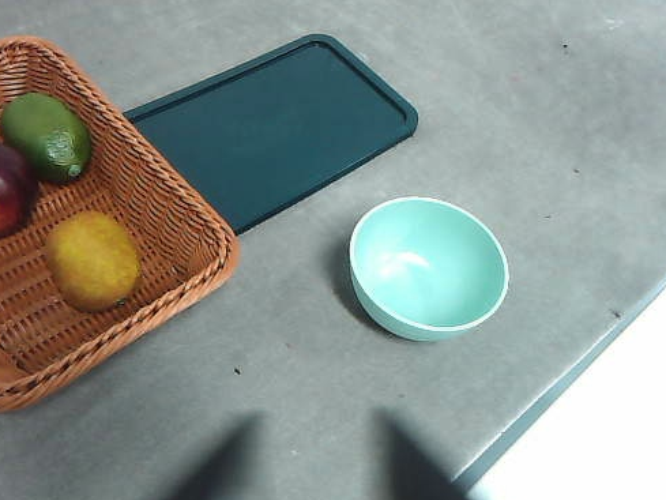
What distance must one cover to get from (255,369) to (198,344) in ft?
0.153

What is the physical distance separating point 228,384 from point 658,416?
0.327m

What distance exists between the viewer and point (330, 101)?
61.8 cm

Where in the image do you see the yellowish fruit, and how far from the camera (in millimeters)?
(93, 259), 413 millimeters

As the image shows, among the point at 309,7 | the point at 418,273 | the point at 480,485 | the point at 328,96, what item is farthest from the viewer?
the point at 309,7

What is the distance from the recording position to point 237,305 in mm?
474

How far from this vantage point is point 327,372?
45.4 cm

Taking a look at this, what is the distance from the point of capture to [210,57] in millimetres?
633

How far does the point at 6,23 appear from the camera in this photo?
61.6cm

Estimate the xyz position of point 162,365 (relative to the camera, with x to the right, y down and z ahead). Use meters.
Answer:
(-0.121, 0.083, 0.436)

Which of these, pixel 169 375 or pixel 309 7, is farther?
pixel 309 7

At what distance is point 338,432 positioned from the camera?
1.406 ft

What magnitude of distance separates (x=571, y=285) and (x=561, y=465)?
16.2 cm

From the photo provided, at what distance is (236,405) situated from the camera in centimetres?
42.8

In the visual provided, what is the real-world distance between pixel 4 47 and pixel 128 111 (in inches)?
4.26

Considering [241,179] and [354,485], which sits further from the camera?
[241,179]

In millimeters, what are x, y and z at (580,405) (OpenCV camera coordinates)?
(188, 118, 472)

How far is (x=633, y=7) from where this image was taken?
81.0 cm
